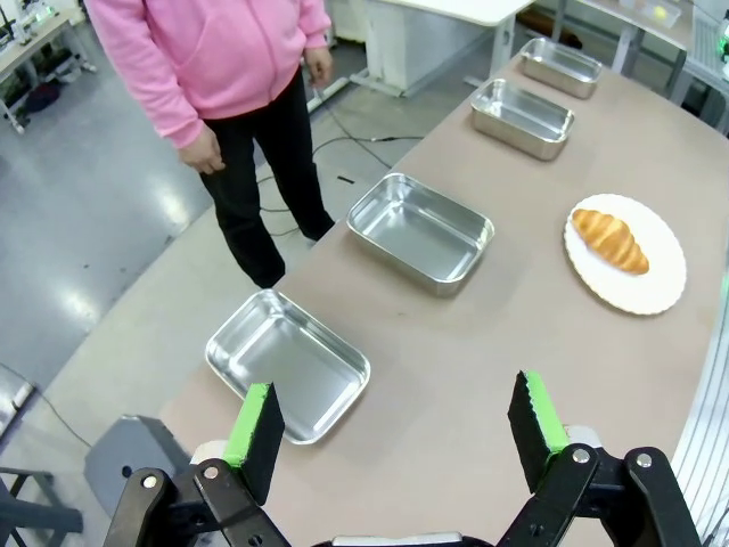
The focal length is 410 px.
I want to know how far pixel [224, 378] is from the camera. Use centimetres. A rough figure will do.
46 cm
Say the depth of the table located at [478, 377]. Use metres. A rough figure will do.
0.49 m
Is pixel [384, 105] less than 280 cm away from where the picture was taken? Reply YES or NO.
YES
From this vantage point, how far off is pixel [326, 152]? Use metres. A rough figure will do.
2.05 m
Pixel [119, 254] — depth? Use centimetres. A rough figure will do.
186 cm
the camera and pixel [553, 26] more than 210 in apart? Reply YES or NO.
NO
